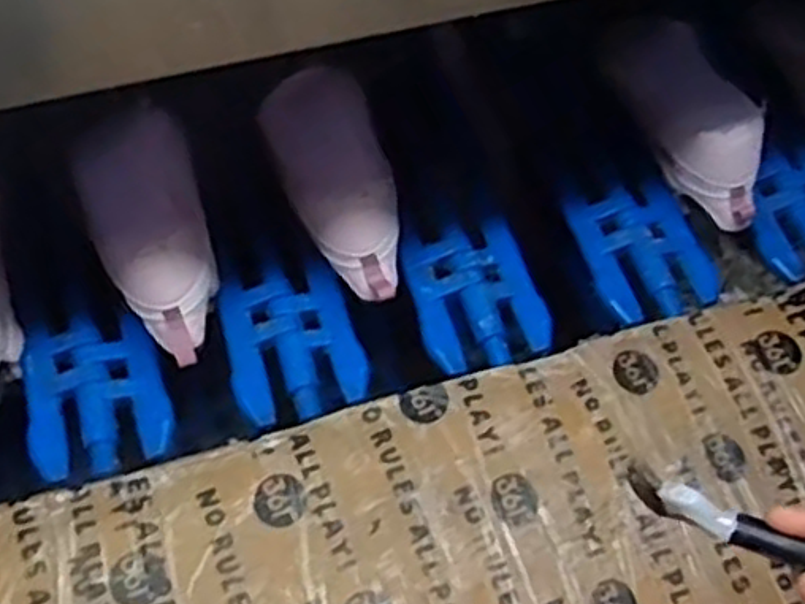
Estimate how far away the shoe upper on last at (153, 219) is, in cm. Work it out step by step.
Endpoints: (119, 115), (193, 364)
True size ≈ 18.2 cm
Apparent size = √((193 − 119)² + (364 − 115)²) = 260 px
Focal length ≈ 970 px
Distance from the camera = focal length × true size / apparent size = 970 × 18.2 / 260 = 67.9 cm
